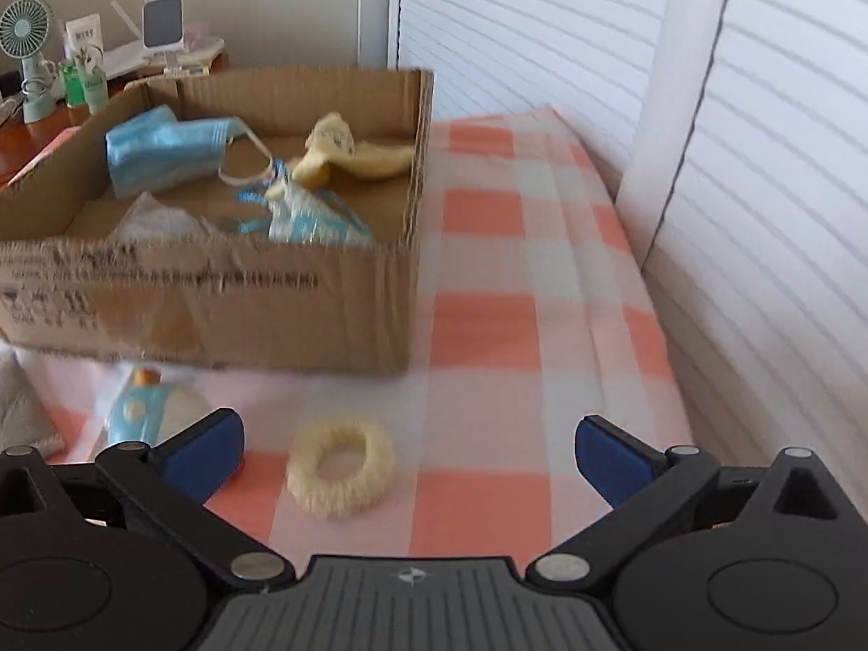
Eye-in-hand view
How far should the jaws open to grab the cream fluffy scrunchie at (345, 495)? Roughly is fine. Answer: 4 centimetres
